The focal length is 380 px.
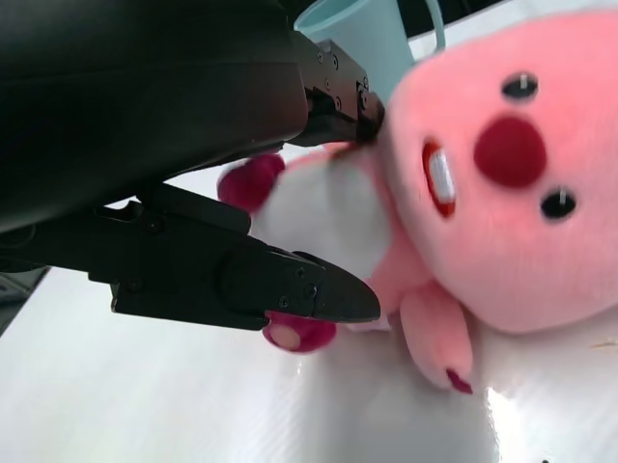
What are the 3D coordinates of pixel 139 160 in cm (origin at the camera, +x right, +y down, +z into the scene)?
(-2.9, -1.2, 6.3)

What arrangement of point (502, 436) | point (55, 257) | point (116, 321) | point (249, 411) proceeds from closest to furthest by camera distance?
point (55, 257)
point (502, 436)
point (249, 411)
point (116, 321)

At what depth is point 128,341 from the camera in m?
0.31

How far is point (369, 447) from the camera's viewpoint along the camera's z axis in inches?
6.79

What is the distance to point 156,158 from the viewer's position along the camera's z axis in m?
0.07

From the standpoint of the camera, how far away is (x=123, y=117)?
0.06 m

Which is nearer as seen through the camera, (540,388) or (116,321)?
(540,388)

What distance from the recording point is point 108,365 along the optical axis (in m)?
0.31

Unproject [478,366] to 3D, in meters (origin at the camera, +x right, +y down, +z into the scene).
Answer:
(0.076, 0.062, 0.175)

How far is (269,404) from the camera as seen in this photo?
0.690 ft

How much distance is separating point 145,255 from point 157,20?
0.157 ft

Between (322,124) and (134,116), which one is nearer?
(134,116)

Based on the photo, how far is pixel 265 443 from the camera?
197mm

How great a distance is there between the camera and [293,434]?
0.632 feet

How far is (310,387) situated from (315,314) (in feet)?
0.35

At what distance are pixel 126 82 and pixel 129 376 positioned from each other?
0.930ft

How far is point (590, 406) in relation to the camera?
0.478 feet

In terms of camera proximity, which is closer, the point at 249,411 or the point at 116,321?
the point at 249,411

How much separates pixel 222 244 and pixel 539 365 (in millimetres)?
147

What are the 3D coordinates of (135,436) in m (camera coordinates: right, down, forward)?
(-0.115, 0.132, 0.244)

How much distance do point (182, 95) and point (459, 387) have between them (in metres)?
0.16

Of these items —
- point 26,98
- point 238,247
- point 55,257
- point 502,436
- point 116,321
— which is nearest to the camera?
point 26,98

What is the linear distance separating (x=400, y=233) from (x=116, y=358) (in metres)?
0.27
